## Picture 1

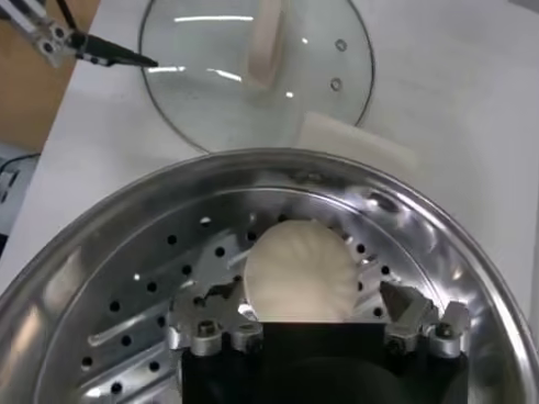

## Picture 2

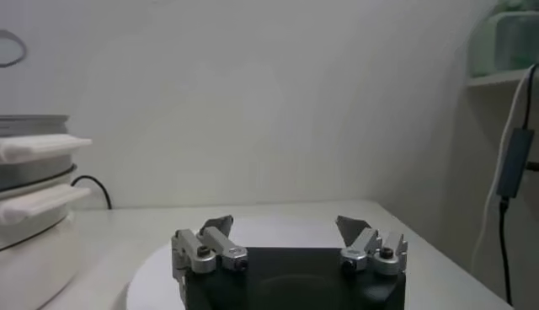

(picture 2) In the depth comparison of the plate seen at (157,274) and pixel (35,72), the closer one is the plate seen at (157,274).
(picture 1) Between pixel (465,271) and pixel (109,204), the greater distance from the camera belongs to pixel (109,204).
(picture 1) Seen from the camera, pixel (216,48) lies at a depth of forty-three centimetres.
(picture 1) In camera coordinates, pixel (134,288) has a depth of twenty-five centimetres.
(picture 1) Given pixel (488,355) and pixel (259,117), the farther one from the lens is pixel (259,117).
